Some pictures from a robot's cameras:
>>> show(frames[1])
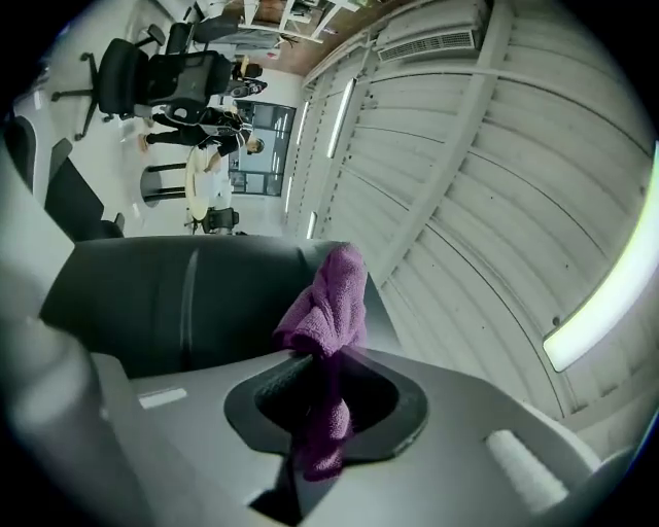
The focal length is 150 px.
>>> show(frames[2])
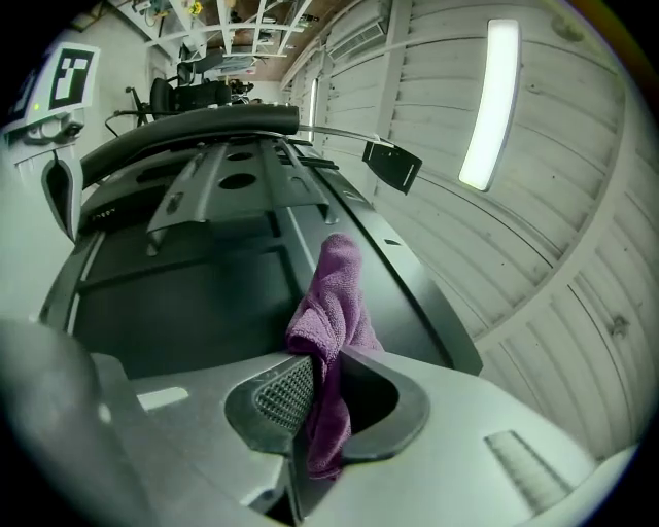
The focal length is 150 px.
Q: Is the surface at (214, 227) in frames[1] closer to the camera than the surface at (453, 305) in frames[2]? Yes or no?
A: No
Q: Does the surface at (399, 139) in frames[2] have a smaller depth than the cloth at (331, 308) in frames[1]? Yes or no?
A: No
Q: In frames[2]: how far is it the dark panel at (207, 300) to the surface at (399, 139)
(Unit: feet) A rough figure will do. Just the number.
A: 7
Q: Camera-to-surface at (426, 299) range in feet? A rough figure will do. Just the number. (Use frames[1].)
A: 4
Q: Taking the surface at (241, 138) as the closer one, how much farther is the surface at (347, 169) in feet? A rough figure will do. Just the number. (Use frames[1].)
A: 3
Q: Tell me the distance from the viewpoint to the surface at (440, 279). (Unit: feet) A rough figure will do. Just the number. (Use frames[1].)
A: 4
